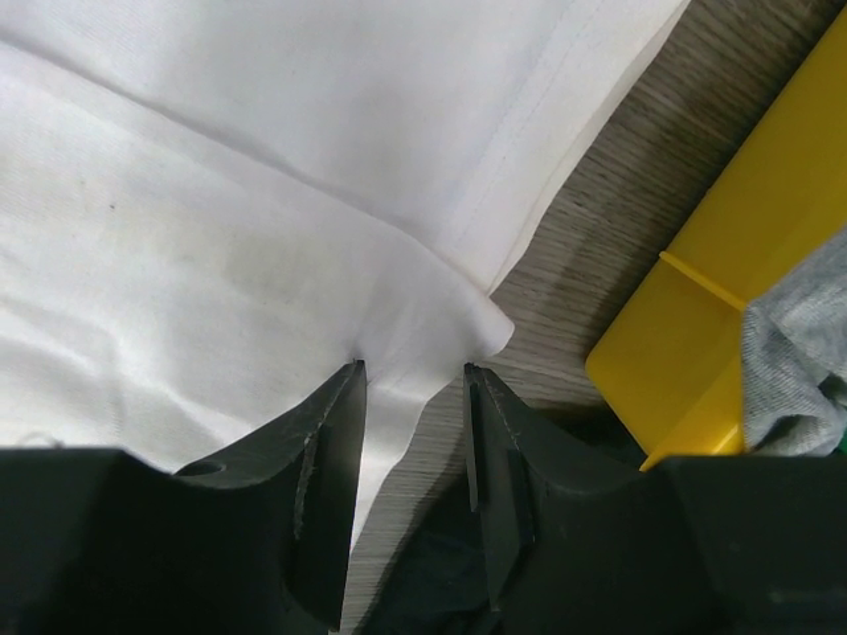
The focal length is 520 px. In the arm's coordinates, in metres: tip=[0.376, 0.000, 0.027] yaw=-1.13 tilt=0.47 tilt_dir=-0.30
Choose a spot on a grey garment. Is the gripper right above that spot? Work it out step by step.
Grey garment: pixel (796, 324)
Going straight down, the gripper lands at: (407, 364)
Offset right in the picture ~ 0.057 m
Offset up in the picture ~ 0.042 m
Picture right, in the arm's axes = (cos(yaw), sin(yaw)) = (cos(-1.13), sin(-1.13)) = (0.427, -0.904)
Picture up, in the arm's axes = (-sin(yaw), cos(yaw)) = (0.904, 0.427)
Move = offset right * picture right + offset up * picture up = 0.057 * (0.427, -0.904) + 0.042 * (0.904, 0.427) = (0.062, -0.034) m
New position = tip + move = (0.376, 0.000) + (0.062, -0.034) = (0.438, -0.034) m
Length of the move = sqrt(0.062**2 + (-0.034)**2) = 0.071 m
Lined up (within 0.02 m)? 0.071 >= 0.02, so no
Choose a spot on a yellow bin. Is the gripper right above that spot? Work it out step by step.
Yellow bin: pixel (666, 364)
Going straight down, the gripper lands at: (407, 364)
Offset right in the picture ~ 0.068 m
Offset up in the picture ~ 0.006 m
Picture right, in the arm's axes = (cos(yaw), sin(yaw)) = (cos(-1.13), sin(-1.13)) = (0.427, -0.904)
Picture up, in the arm's axes = (-sin(yaw), cos(yaw)) = (0.904, 0.427)
Move = offset right * picture right + offset up * picture up = 0.068 * (0.427, -0.904) + 0.006 * (0.904, 0.427) = (0.034, -0.059) m
New position = tip + move = (0.376, 0.000) + (0.034, -0.059) = (0.410, -0.059) m
Length of the move = sqrt(0.034**2 + (-0.059)**2) = 0.068 m
Lined up (within 0.02 m)? 0.068 >= 0.02, so no
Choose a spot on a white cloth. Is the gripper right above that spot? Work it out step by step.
White cloth: pixel (260, 192)
Going straight down, the gripper lands at: (407, 364)
Offset right in the picture ~ -0.034 m
Offset up in the picture ~ 0.056 m
Picture right, in the arm's axes = (cos(yaw), sin(yaw)) = (cos(-1.13), sin(-1.13)) = (0.427, -0.904)
Picture up, in the arm's axes = (-sin(yaw), cos(yaw)) = (0.904, 0.427)
Move = offset right * picture right + offset up * picture up = -0.034 * (0.427, -0.904) + 0.056 * (0.904, 0.427) = (0.036, 0.055) m
New position = tip + move = (0.376, 0.000) + (0.036, 0.055) = (0.412, 0.055) m
Length of the move = sqrt(0.036**2 + 0.055**2) = 0.066 m
Lined up (within 0.02 m)? 0.066 >= 0.02, so no
